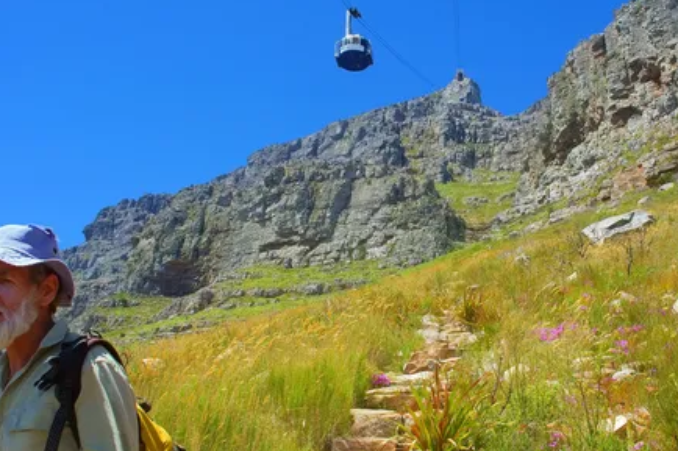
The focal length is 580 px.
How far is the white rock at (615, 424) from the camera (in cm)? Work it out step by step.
Edges: (603, 428), (631, 420)
True span: about 17.1 cm
Span in pixels = sqrt((631 - 603)^2 + (428 - 420)^2) = 29 px
Distance = focal length * true span / span in pixels = 580 * 17.1 / 29 = 342.0 cm
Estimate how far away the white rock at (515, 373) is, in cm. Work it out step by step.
Edges: (502, 379), (529, 367)
True span: about 24.6 cm
Span in pixels = sqrt((529 - 502)^2 + (379 - 367)^2) = 30 px
Distance = focal length * true span / span in pixels = 580 * 24.6 / 30 = 475.6 cm
